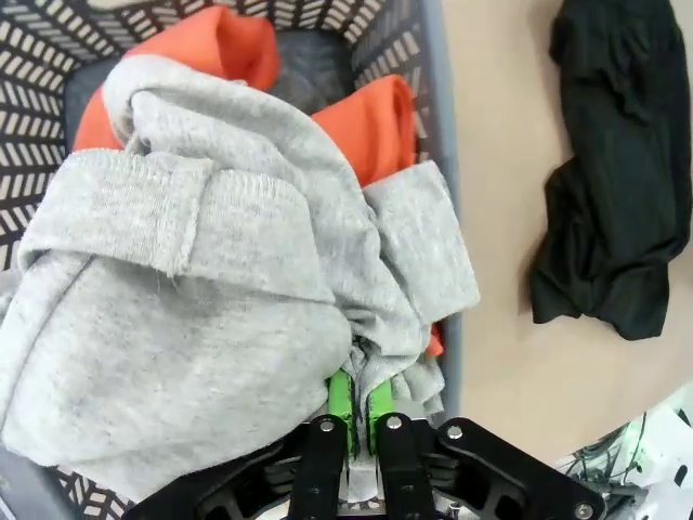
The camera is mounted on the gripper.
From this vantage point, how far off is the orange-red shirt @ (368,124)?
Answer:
The camera is 0.137 meters from the orange-red shirt @ (368,124).
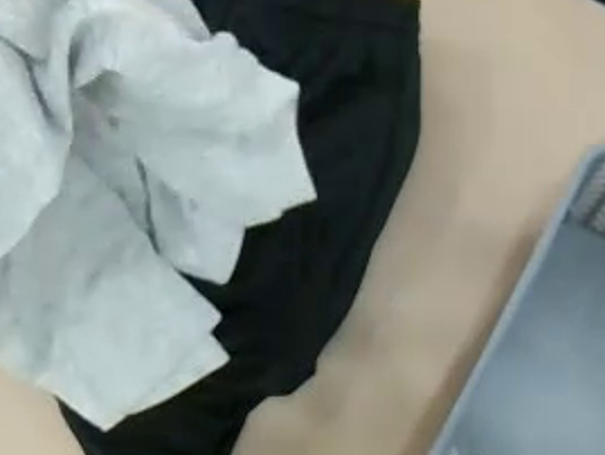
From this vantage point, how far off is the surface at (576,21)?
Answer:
The camera is 0.549 meters from the surface at (576,21).
